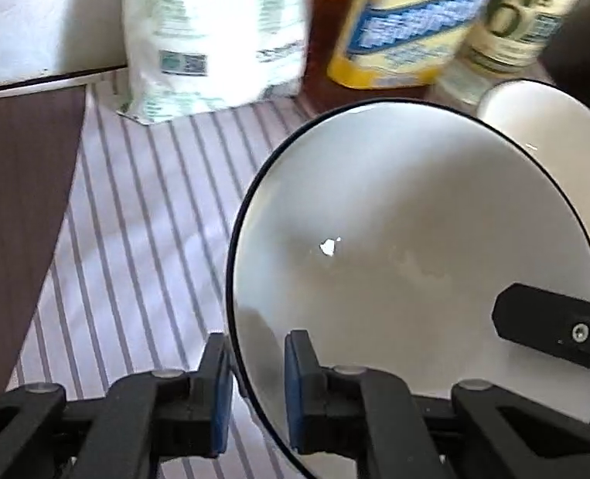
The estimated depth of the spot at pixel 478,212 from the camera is 18 cm.
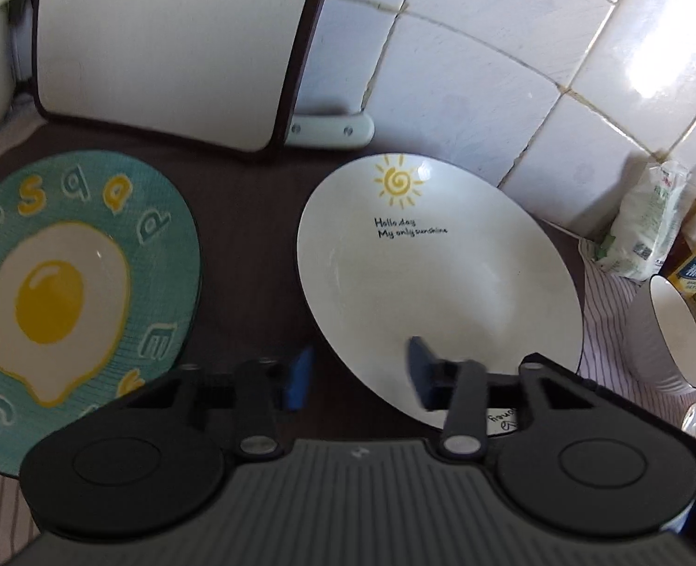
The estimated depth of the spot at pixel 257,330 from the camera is 18 cm.
